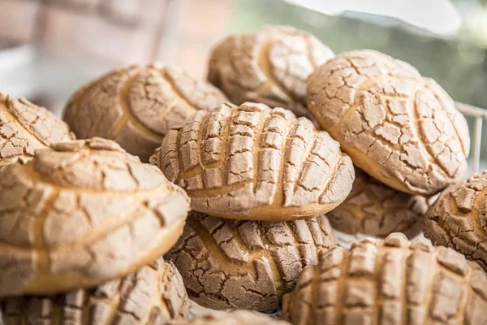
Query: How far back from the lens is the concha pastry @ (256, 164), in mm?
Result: 386 mm
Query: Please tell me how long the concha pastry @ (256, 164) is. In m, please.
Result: 0.105 m
